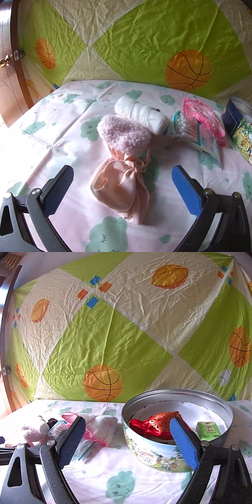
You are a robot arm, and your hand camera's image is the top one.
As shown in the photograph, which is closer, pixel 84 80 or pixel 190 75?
pixel 190 75

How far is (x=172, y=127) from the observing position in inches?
6.57

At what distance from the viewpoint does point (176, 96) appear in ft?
1.11

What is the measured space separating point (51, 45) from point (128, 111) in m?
0.46

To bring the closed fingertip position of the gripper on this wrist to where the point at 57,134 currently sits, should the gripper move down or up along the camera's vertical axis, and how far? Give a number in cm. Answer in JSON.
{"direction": "up", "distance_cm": 2.7}

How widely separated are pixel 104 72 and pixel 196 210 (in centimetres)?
42.4

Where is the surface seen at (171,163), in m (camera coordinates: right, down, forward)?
(0.067, 0.055, 0.159)

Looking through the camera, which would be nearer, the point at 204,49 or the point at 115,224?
the point at 115,224

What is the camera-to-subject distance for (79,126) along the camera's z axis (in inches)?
8.55

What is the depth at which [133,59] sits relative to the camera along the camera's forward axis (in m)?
0.32

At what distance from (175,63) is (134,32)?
0.15m

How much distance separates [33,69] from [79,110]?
1.694 ft

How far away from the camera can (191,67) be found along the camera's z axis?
0.28 m

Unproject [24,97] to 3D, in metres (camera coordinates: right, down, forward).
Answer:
(-0.540, -0.164, 0.445)

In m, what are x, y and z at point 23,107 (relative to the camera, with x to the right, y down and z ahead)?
(-0.602, -0.121, 0.498)

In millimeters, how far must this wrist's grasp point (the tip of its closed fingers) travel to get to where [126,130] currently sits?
41

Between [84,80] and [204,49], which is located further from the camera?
[84,80]

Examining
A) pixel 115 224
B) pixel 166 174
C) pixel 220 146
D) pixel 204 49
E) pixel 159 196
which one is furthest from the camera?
pixel 204 49

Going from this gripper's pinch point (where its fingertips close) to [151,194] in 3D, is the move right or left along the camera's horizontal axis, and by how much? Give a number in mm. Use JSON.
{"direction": "right", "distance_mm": 36}

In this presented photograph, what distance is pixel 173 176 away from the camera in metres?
0.10

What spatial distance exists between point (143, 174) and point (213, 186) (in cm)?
11.5

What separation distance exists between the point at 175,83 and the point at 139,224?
375mm

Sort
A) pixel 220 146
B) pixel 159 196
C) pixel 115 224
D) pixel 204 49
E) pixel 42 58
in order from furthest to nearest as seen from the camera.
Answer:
pixel 42 58, pixel 204 49, pixel 220 146, pixel 159 196, pixel 115 224

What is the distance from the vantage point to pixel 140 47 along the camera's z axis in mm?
282

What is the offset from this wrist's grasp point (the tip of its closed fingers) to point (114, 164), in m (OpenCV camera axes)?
(-0.009, 0.005, 0.009)

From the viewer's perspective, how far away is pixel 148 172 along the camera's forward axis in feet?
0.49

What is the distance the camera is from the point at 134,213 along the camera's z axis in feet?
0.33
